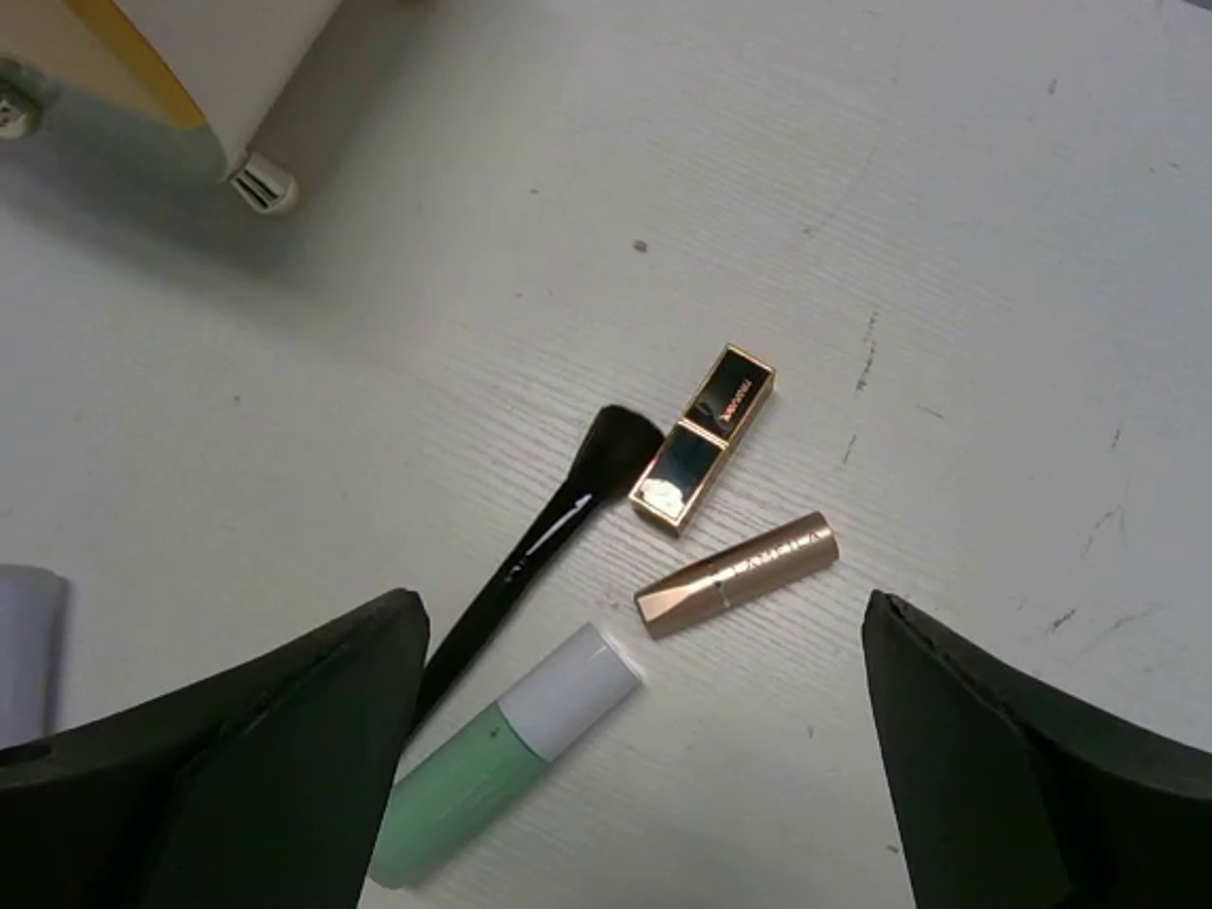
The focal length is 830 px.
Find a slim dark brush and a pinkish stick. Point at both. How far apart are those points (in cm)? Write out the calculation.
Slim dark brush: at (530, 562), depth ≈ 32.9 cm
Pinkish stick: at (740, 577), depth ≈ 31.6 cm
Offset across the image ≈ 8.2 cm
Depth offset = 32.9 − 31.6 = 1.3 cm
Total distance = √(offset across the image² + depth offset²) = √(8.2² + 1.3²) = 8.3 cm
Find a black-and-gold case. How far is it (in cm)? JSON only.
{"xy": [702, 437], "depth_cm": 32.4}
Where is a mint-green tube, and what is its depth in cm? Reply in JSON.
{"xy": [501, 753], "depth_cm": 29.7}
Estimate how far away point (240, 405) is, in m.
0.356
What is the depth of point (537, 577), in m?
0.337
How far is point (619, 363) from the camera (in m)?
0.353
